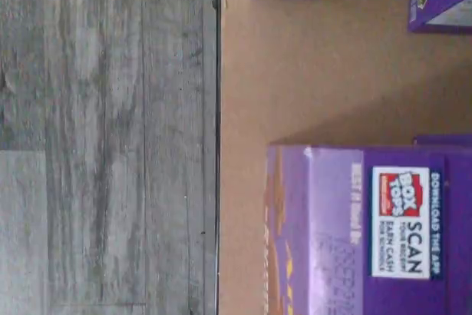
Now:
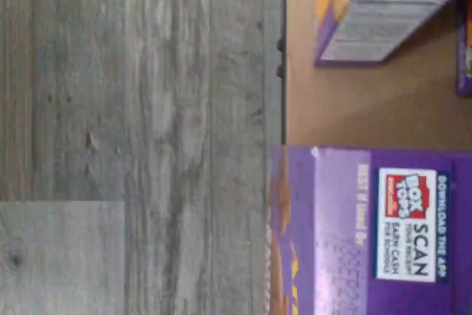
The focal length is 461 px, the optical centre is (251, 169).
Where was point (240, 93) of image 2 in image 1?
[176, 30]
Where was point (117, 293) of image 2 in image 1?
[40, 251]
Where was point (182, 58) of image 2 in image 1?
out of view
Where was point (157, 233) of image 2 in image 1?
[84, 186]
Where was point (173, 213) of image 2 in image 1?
[101, 165]
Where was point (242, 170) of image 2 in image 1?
[178, 118]
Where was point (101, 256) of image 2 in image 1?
[21, 212]
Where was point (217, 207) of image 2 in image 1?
[151, 158]
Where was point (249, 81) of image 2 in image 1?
[186, 17]
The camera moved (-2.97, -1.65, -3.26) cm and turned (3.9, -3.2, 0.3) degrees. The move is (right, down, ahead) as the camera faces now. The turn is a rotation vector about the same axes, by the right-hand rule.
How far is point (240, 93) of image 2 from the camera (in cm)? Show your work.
Same point in image 1: (176, 30)
Lens distortion: small
With the camera's turn undone = (176, 30) rotated by (-3.9, 3.2, -0.3) degrees = (203, 65)
Disparity in x = 203 - 240 = -37 px
Pixels from centre = 203 - 251 = -48 px
Depth = (focal length × move right - pixels from centre × move ahead) / disparity = (461 × (-2.97) - (-48) × (-3.26)) / (-37) = (-1369.17 - 156.48) / (-37) = -1525.65 / (-37) = 41.2 cm
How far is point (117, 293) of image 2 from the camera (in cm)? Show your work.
Same point in image 1: (40, 251)
Lens distortion: small
With the camera's turn undone = (40, 251) rotated by (-3.9, 3.2, -0.3) degrees = (68, 283)
Disparity in x = 68 - 117 = -49 px
Pixels from centre = 68 - 251 = -183 px
Depth = (focal length × move right - pixels from centre × move ahead) / disparity = (461 × (-2.97) - (-183) × (-3.26)) / (-49) = (-1369.17 - 596.58) / (-49) = -1965.75 / (-49) = 40.1 cm
